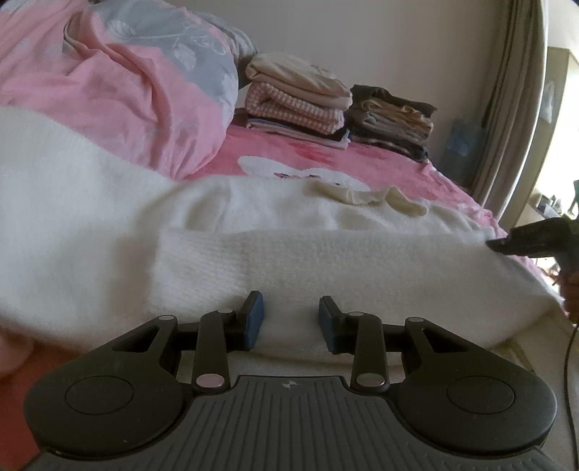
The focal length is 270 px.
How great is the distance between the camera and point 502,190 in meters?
1.154

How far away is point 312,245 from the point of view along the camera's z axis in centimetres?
19.5

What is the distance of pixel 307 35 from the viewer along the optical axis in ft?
3.782

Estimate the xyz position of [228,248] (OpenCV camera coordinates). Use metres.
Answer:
(-0.041, 0.009, 0.175)

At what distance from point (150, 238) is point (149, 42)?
12.30 inches

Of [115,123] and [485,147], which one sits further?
[485,147]

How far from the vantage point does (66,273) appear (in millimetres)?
117

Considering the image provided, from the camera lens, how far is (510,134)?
1022 millimetres

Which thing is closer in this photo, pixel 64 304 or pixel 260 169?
pixel 64 304

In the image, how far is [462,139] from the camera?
1264mm

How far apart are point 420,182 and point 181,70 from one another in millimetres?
500

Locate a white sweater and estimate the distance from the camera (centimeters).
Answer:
(253, 261), 17.1 centimeters

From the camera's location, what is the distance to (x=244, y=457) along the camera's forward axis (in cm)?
3.7

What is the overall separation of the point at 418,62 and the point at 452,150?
1.815 ft

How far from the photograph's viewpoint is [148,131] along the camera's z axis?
238 mm

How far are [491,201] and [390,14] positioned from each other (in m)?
1.203

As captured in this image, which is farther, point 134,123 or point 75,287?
point 134,123

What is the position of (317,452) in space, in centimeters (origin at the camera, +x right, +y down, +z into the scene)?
(0.5, 4.1, 3.9)
